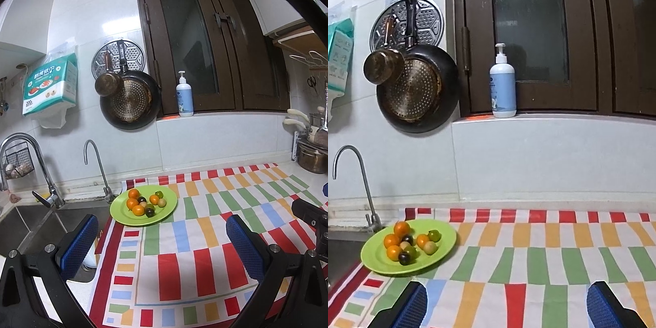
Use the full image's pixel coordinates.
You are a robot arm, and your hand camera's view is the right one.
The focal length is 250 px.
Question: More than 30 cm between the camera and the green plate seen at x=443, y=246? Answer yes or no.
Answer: yes

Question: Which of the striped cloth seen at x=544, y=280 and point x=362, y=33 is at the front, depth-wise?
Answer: The striped cloth seen at x=544, y=280 is in front.

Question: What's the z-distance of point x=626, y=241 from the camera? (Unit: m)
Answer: About 0.469 m.

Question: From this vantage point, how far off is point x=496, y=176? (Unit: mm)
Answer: Estimated at 631 mm.

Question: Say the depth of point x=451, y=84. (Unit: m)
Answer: 0.561 m, roughly.

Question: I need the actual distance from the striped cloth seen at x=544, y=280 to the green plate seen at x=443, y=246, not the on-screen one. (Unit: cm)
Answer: Somewhere around 22.0 cm.

